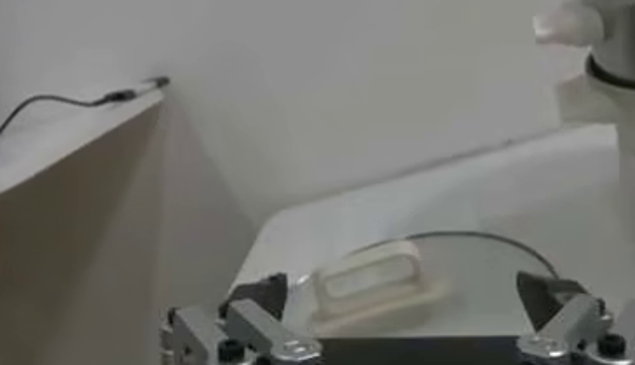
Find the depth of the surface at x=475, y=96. Approx. 0.721 meters
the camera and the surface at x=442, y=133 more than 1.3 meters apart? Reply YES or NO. NO
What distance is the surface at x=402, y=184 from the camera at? Approx. 0.740 meters
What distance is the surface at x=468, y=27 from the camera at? Approx. 0.691 meters
